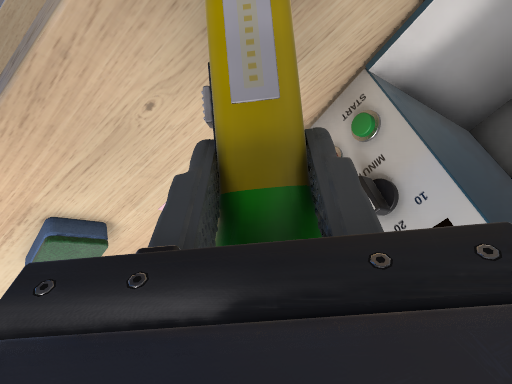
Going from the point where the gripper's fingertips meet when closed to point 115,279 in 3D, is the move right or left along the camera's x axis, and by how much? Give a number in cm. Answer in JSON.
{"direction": "left", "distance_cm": 3.3}

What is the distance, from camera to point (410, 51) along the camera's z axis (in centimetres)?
32.6

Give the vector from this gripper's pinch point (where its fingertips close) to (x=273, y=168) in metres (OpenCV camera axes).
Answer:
(0.004, 0.009, -0.025)

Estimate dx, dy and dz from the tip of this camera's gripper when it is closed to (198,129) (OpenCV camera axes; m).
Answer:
(-0.059, -0.043, 0.178)

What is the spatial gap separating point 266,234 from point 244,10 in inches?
3.66

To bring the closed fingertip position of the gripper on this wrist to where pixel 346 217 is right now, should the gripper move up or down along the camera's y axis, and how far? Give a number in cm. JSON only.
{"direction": "down", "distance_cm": 2.6}

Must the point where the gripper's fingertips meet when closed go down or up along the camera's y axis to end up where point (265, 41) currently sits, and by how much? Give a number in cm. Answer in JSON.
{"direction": "up", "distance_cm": 4.3}

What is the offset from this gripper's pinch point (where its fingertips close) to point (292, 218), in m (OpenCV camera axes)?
(0.010, 0.028, -0.032)

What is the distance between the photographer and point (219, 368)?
0.180 feet

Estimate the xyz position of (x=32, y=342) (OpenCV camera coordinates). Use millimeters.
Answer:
(-41, 28, 64)

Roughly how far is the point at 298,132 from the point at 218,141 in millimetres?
33

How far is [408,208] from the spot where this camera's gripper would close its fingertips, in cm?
17.2

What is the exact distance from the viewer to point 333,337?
57 mm

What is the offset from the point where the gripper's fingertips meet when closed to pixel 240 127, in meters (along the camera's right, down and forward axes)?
(-0.010, -0.008, -0.022)

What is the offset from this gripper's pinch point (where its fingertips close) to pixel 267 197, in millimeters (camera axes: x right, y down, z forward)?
(1, 20, -29)

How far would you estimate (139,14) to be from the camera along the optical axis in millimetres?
239

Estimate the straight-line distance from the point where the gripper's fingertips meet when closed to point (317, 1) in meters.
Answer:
0.18

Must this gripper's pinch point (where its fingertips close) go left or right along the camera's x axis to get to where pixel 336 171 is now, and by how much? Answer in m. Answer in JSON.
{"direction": "right", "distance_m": 0.025}

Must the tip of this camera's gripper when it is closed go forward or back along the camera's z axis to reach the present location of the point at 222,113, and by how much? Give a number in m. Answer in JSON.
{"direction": "back", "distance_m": 0.020}
